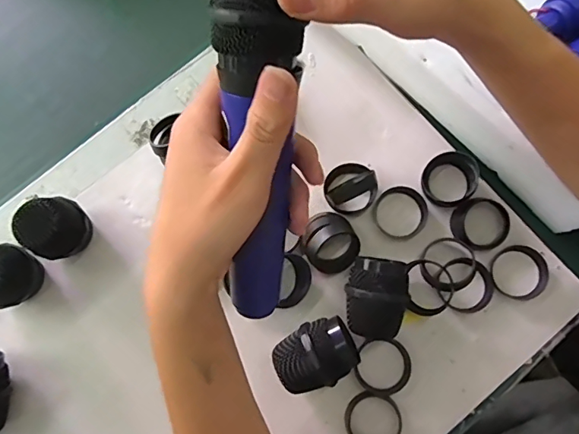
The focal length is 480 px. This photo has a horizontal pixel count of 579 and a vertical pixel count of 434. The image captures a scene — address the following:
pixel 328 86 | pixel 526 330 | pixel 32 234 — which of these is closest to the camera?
pixel 32 234

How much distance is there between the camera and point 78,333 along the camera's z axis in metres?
0.390

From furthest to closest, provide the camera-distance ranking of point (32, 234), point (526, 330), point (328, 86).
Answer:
point (328, 86)
point (526, 330)
point (32, 234)

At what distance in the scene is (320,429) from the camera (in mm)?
374

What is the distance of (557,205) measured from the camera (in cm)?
37.8

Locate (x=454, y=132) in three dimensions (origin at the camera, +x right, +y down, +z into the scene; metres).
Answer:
(0.139, -0.071, 0.401)

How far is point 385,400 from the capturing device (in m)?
0.373

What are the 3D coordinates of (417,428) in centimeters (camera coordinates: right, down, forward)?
(10.1, 16.6, 37.3)

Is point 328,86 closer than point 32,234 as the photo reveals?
No

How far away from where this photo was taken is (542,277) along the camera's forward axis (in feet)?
1.267

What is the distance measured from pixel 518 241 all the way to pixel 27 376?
1.360ft

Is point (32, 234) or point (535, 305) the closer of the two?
point (32, 234)

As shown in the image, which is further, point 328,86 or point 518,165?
point 328,86

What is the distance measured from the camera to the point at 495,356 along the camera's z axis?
0.385 metres

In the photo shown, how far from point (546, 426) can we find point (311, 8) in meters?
0.452

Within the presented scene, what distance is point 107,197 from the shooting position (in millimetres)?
411

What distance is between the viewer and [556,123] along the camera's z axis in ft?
0.975

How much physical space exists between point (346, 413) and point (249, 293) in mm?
148

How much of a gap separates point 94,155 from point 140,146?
0.134 ft

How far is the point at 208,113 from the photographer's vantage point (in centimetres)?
25.0

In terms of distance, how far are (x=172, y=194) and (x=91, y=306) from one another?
0.204 meters

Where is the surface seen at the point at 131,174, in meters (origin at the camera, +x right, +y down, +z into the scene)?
(-0.138, -0.037, 0.417)

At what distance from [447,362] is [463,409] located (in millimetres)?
37
